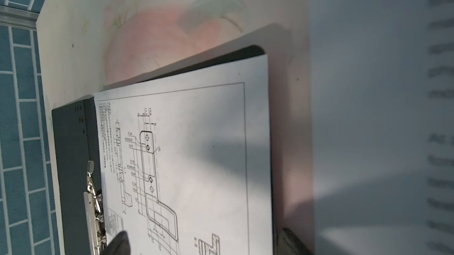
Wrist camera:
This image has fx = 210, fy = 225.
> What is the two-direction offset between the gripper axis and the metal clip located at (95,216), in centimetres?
left: 13 centimetres, then down: 13 centimetres
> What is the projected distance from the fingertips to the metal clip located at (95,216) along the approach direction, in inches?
about 5 inches
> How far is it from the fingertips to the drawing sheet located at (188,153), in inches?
about 2 inches
